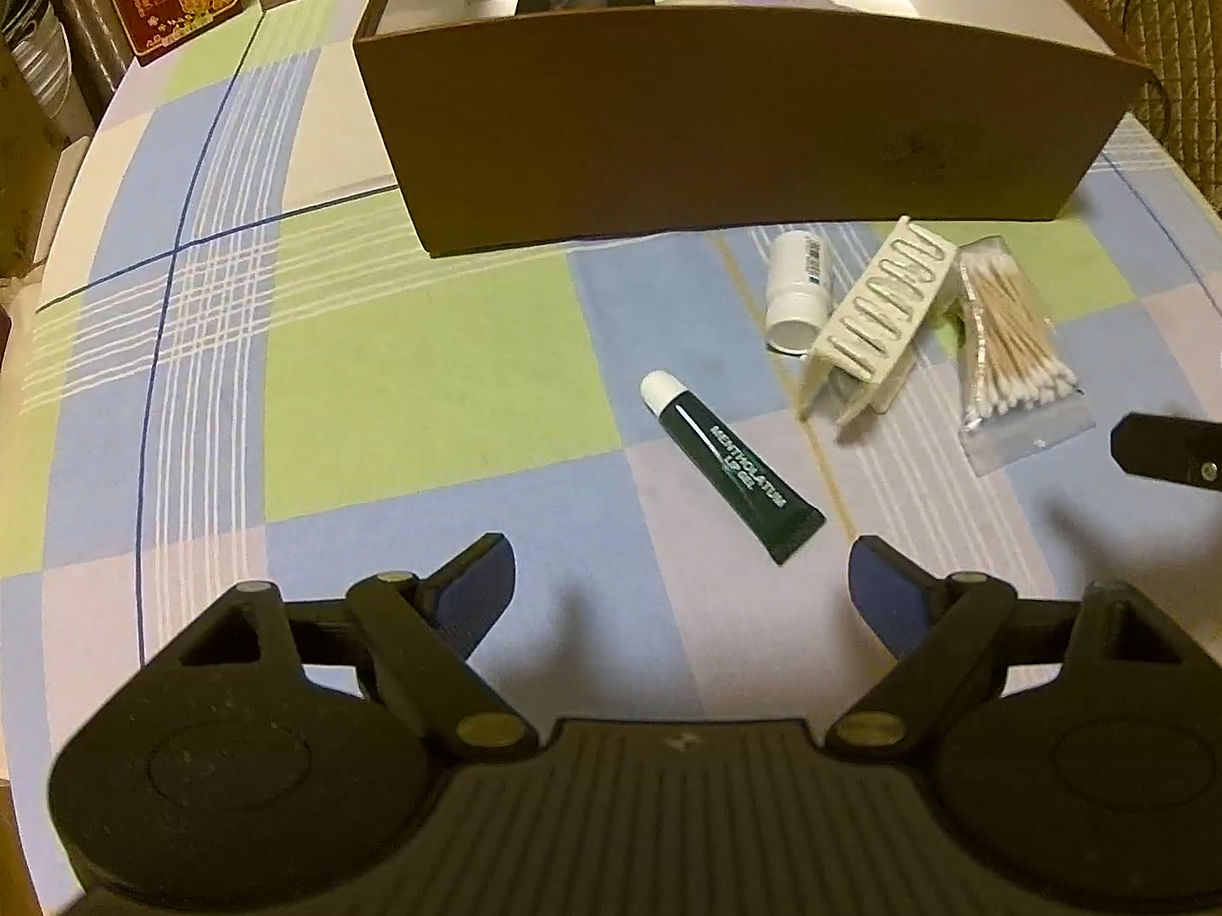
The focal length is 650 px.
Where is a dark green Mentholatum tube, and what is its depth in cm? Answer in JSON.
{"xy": [780, 518], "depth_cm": 22.1}
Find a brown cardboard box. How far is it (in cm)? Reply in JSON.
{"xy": [967, 90], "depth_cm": 23.1}
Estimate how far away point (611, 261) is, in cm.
28.4
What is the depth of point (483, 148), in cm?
23.0
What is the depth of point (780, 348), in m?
0.262
